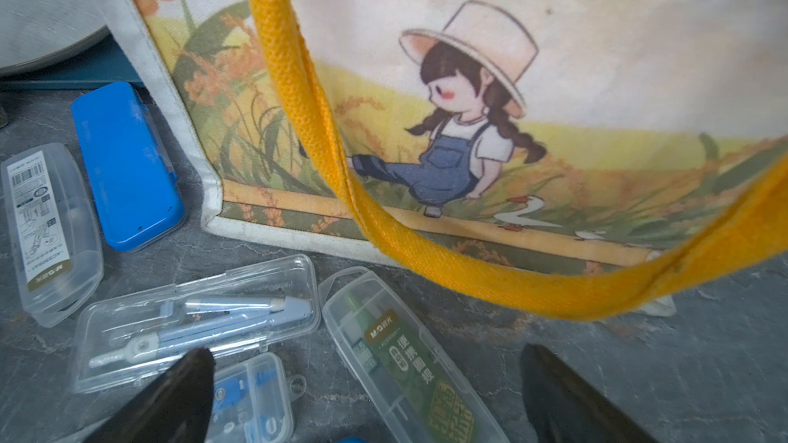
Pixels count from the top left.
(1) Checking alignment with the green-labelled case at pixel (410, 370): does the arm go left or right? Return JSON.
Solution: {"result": "right"}
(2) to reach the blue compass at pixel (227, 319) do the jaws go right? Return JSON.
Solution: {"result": false}
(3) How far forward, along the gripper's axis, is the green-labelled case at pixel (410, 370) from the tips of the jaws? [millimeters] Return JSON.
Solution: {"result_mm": 48}
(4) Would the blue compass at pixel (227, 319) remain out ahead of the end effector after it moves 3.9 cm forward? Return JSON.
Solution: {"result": true}
